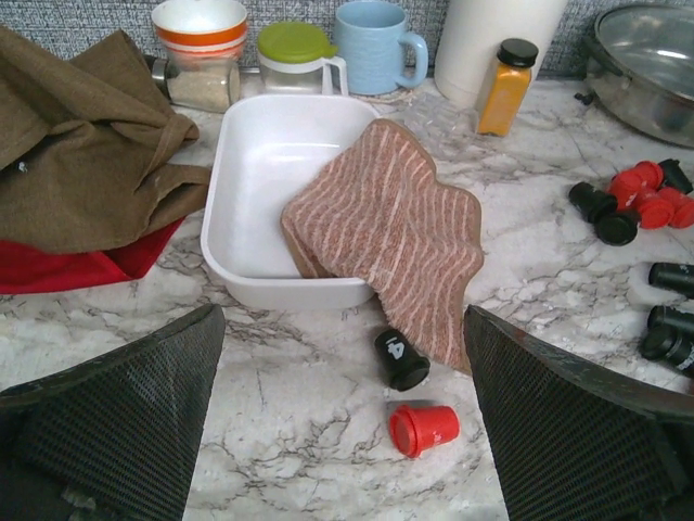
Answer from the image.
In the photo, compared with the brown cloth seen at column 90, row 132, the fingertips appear lower.
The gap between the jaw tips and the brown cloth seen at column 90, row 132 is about 14.4 in.
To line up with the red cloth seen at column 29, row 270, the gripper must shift left.
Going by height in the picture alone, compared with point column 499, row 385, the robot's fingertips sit higher.
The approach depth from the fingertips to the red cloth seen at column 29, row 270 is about 5.6 in.
